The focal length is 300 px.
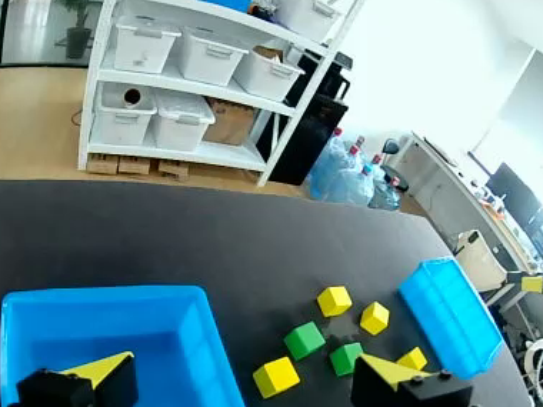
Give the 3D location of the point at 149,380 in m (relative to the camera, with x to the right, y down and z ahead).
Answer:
(-0.107, 0.154, 0.215)

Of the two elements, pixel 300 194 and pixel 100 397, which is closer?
pixel 100 397

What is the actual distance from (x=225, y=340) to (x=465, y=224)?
320.8cm

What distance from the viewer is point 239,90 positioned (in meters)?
1.469

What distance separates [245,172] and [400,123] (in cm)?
173.0

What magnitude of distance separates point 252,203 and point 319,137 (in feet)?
5.070

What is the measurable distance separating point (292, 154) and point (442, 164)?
4.884 feet

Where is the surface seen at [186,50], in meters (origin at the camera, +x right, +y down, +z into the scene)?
(-0.382, -0.747, 1.271)

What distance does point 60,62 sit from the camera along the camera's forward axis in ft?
6.874

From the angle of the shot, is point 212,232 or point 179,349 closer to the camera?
point 179,349

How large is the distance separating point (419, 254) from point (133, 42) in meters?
1.323

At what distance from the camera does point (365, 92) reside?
7.753 feet

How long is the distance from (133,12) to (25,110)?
3.438 ft

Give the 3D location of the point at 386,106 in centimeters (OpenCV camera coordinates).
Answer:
(105.7, -91.6, 253.4)

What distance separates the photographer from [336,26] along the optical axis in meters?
1.579

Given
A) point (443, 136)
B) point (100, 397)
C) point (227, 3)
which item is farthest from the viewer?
point (443, 136)

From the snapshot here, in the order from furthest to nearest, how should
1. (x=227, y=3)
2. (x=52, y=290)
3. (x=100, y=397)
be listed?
(x=227, y=3) → (x=52, y=290) → (x=100, y=397)

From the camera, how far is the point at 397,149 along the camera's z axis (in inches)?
94.21

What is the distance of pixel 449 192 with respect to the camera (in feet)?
9.512

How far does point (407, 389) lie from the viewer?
6.6cm

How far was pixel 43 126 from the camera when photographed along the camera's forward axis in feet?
4.852

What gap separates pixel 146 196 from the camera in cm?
39.4

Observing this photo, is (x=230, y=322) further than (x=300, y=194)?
No
